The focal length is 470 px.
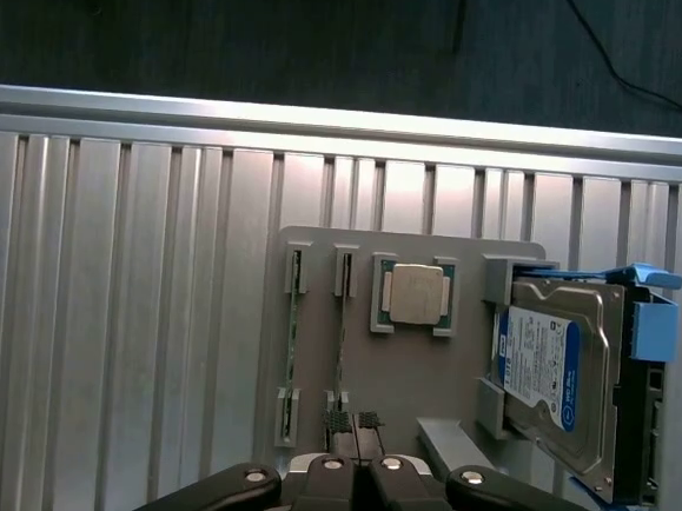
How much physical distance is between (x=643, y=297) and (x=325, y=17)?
1215 mm

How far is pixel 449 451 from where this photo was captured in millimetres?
305

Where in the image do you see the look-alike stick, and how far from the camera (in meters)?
(292, 342), 0.340 meters

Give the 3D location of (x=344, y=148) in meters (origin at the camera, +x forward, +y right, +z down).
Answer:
(0.364, 0.003, -0.084)

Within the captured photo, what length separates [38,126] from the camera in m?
0.350

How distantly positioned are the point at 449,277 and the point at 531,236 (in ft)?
0.264

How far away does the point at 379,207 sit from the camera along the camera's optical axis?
368mm

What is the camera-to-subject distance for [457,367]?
1.179 feet

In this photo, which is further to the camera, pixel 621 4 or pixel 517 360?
pixel 621 4

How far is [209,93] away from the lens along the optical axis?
46.80 inches

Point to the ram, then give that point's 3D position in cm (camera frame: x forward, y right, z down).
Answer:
(342, 339), at (34.7, 0.1, 6.3)

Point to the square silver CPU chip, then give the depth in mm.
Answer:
(411,294), 344 mm

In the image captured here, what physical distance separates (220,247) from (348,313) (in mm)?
111

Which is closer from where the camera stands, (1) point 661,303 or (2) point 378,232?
(1) point 661,303

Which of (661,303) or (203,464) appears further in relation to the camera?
(203,464)

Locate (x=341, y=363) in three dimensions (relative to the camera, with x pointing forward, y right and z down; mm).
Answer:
(347, 0, 80)

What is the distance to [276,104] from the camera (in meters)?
1.206

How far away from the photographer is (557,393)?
25.9 centimetres

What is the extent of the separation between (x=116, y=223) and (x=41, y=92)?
0.380 ft

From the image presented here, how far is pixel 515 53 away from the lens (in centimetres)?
126.6

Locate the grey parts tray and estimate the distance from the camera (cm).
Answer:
(424, 371), 35.7 cm
